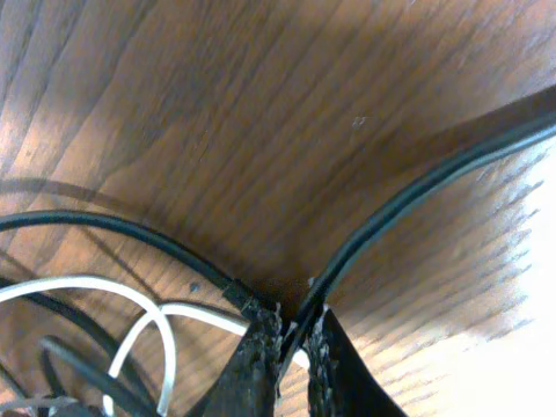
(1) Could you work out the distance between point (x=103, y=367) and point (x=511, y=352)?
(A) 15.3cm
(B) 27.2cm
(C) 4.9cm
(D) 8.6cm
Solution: A
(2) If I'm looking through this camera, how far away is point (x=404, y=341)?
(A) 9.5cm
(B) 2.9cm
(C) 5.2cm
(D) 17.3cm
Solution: A
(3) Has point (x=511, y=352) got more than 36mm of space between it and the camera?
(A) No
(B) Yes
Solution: B
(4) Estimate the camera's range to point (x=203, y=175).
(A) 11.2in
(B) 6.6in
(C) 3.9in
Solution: C
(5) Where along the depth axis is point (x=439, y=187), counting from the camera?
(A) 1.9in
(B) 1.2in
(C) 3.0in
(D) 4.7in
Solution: C
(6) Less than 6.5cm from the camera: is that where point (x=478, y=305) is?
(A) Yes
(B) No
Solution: B
